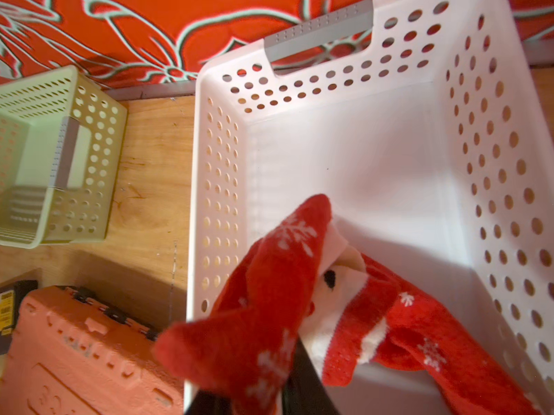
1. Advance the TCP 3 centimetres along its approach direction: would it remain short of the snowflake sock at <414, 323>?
yes
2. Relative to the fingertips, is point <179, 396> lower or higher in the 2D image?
Lower.
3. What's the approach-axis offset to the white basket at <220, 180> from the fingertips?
Roughly 5.5 inches.
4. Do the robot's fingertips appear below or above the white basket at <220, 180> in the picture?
Below.
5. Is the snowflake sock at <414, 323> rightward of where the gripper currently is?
yes
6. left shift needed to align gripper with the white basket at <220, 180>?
yes
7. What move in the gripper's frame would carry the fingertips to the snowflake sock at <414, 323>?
Right: 3.9 inches, down: 1.8 inches and forward: 1.6 inches.
